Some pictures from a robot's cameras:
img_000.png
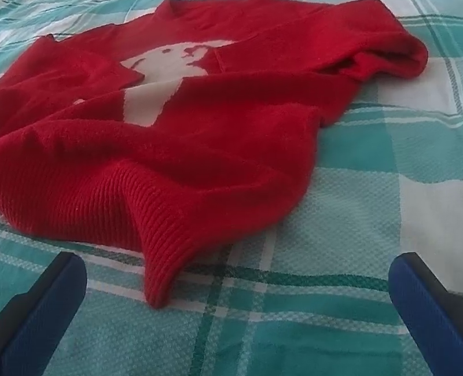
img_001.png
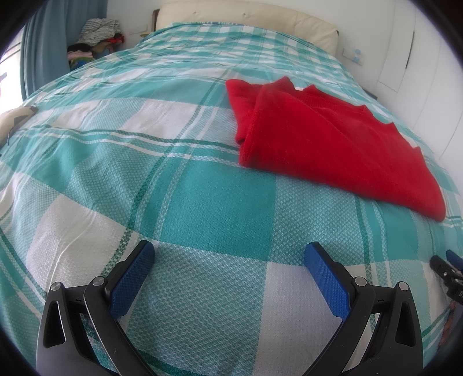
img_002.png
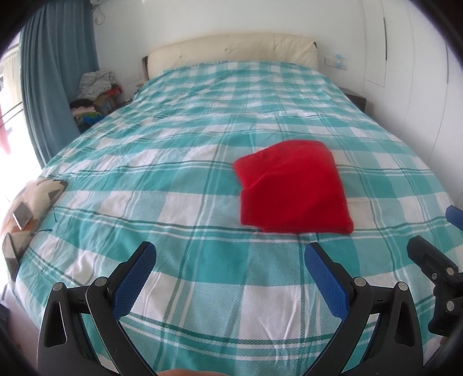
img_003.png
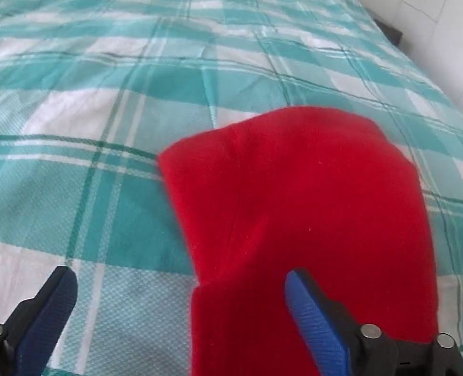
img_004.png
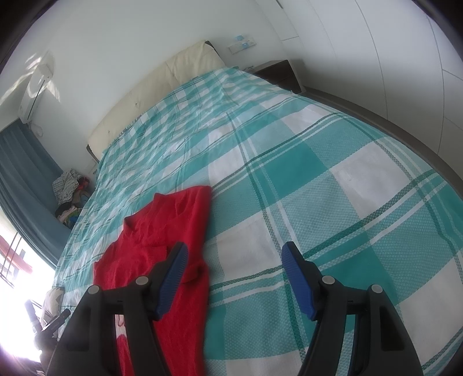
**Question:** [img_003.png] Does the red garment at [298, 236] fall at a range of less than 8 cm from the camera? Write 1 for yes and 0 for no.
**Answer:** 0

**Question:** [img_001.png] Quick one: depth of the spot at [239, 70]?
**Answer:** It's about 31.9 cm away.

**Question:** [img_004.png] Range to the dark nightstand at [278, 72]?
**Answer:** It's 111.6 cm away.

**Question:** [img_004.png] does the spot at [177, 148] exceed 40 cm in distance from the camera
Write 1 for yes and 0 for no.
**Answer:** 1

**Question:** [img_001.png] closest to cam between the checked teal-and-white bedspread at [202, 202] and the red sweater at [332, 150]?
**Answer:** The checked teal-and-white bedspread, by the look of it.

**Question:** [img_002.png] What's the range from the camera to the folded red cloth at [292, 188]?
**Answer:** Approximately 29.7 cm.

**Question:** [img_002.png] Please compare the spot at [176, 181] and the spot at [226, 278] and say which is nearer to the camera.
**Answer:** The spot at [226, 278] is nearer the lens.

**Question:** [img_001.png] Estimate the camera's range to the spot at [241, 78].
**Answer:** Close to 28.5 cm.

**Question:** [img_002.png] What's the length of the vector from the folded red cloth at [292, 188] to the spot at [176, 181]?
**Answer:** About 23.5 cm apart.

